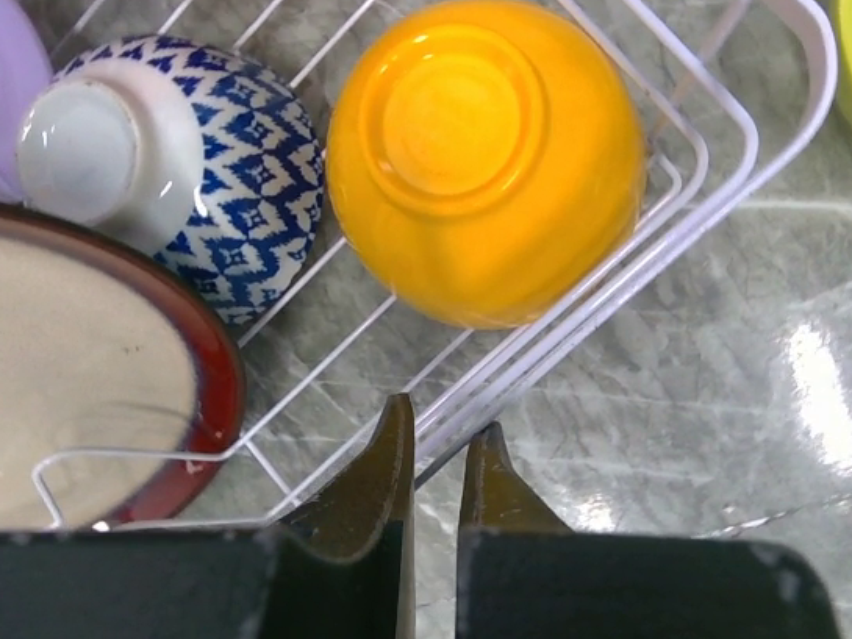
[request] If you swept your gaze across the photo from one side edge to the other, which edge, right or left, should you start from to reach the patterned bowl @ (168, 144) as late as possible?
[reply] right
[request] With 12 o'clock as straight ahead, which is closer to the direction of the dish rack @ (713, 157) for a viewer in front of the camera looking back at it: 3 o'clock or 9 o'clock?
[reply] 9 o'clock
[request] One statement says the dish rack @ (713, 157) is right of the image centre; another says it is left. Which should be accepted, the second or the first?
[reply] the first
